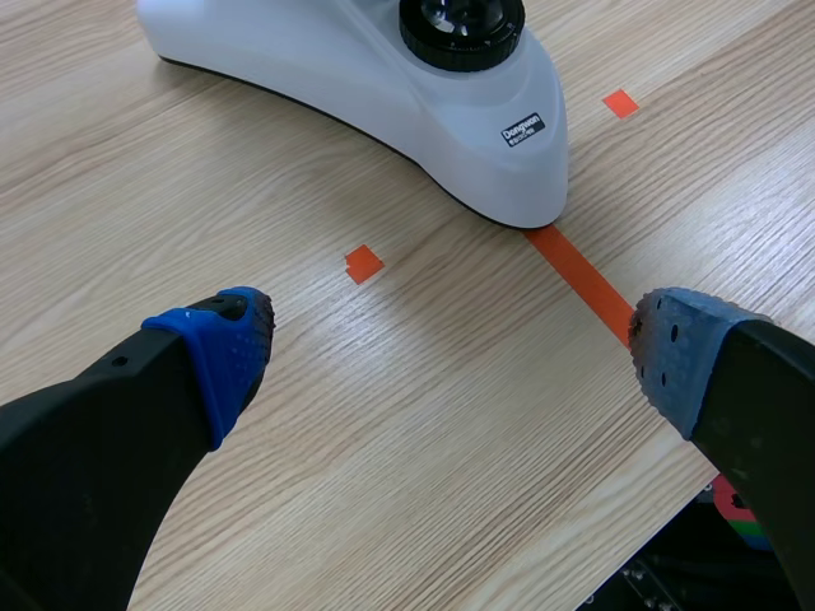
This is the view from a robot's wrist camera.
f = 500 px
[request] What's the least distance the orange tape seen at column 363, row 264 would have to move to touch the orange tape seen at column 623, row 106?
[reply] 19.6 cm
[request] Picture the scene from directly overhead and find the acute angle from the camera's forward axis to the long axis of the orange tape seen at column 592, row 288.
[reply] 38°
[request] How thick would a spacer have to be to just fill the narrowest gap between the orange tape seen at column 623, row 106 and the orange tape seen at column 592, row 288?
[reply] 10.5 cm
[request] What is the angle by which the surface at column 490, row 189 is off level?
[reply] 72°
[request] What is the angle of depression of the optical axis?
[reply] 68°
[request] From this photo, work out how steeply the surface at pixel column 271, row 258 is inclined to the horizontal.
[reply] 0°
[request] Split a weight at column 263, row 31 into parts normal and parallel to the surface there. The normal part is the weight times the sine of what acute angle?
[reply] 48°
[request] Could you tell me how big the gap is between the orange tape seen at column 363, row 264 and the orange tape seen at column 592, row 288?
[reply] 8.8 cm
